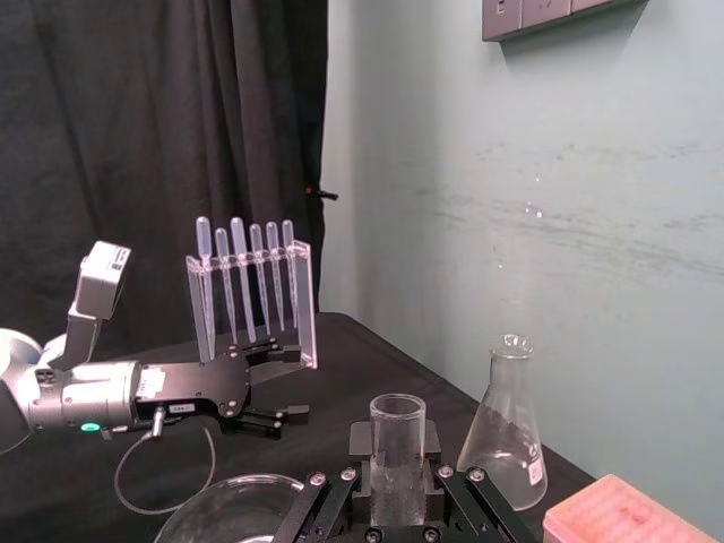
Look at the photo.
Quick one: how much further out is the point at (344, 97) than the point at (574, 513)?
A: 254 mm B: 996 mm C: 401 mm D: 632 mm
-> B
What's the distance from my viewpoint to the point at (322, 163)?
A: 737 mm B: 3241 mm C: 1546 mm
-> C
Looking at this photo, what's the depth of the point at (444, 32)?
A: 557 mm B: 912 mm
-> B
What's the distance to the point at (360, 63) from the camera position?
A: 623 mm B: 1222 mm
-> B
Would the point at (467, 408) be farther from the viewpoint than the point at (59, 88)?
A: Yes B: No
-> B
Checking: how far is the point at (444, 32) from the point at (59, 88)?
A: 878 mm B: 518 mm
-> A
